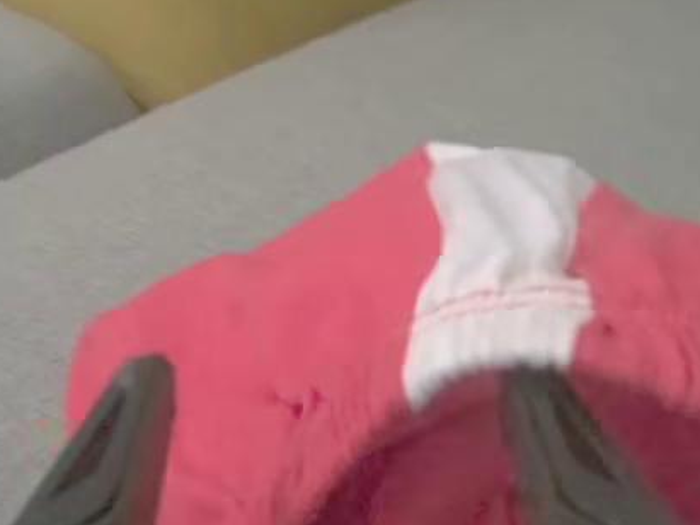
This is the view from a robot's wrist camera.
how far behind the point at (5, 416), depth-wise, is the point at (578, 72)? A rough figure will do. About 22 centimeters
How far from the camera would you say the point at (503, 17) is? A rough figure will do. About 55 centimeters
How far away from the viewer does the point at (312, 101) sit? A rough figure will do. About 44 centimeters
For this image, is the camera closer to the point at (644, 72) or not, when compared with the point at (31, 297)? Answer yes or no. No
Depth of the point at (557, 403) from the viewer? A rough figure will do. About 9 centimeters
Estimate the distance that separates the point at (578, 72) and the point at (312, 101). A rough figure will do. About 15 centimeters
